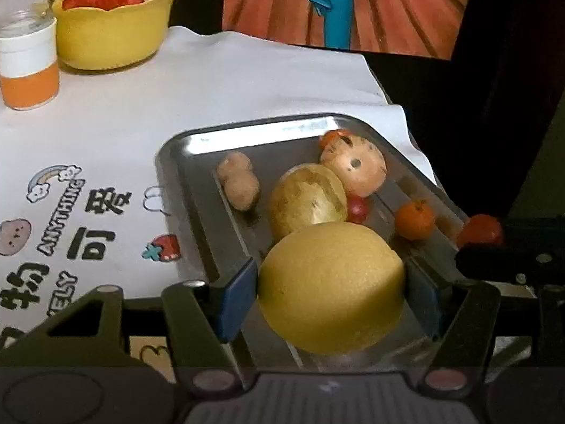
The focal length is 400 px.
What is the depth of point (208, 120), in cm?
40.1
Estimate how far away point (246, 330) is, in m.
0.209
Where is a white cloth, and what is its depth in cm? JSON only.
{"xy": [108, 125], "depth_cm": 36.3}
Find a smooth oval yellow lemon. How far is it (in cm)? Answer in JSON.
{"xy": [331, 284], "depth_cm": 13.9}
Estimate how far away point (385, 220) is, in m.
0.305
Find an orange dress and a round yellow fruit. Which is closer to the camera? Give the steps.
Orange dress: at (416, 16), depth ≈ 92.3 cm
Round yellow fruit: at (307, 195), depth ≈ 24.4 cm
Compare the depths: 24.4 < 92.3
Answer: round yellow fruit
